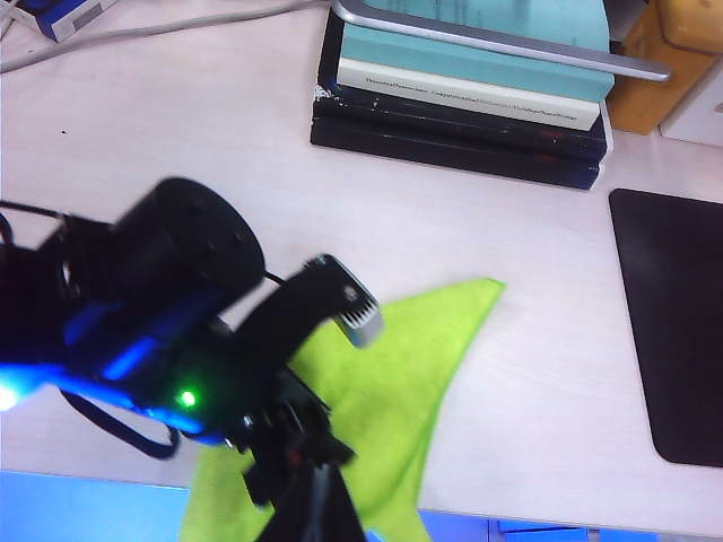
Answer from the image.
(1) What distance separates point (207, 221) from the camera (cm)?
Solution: approx. 23.1 cm
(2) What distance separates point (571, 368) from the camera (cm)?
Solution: approx. 44.0 cm
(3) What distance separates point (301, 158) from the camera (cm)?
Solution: approx. 50.2 cm
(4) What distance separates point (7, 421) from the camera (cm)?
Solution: approx. 35.9 cm
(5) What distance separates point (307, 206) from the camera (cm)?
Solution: approx. 47.8 cm
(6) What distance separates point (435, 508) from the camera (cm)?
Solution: approx. 37.2 cm
